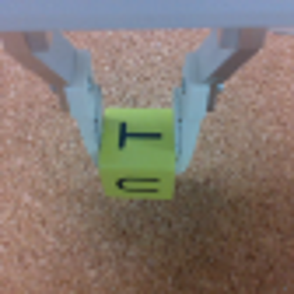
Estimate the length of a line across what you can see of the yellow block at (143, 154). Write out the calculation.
True size: about 3.7 cm
Opposite edges: (99, 154), (173, 154)
Apparent size = 173 - 99 = 74 px
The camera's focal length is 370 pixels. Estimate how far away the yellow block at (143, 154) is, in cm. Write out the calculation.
Depth = focal length * true size / apparent size = 370 * 3.7 / 74 = 18.5 cm
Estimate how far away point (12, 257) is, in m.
0.208
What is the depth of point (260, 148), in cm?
23.9
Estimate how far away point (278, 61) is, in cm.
28.2
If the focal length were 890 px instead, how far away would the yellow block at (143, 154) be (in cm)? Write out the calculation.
Depth = focal length * true size / apparent size = 890 * 3.7 / 74 = 44.5 cm
